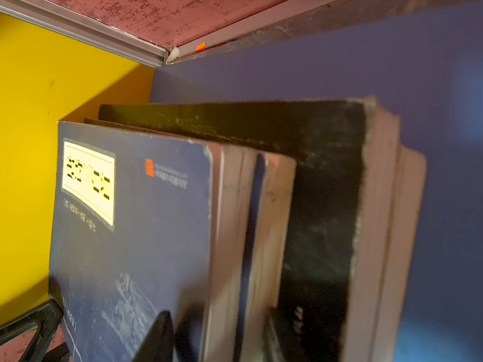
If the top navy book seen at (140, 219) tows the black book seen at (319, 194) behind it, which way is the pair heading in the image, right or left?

left

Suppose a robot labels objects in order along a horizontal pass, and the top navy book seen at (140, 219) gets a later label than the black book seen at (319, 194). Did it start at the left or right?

right

